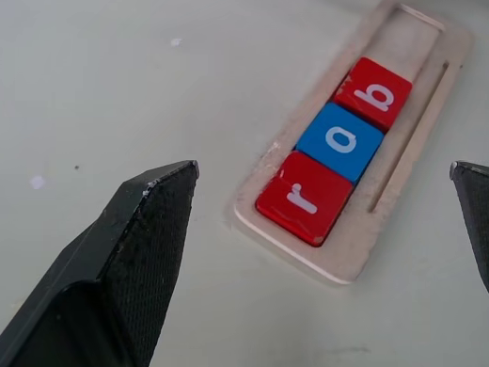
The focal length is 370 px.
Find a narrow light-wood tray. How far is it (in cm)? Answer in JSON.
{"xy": [416, 44], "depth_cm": 20.9}
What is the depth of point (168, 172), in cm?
8.3
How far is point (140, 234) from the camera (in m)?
0.067
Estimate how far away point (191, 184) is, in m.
0.096
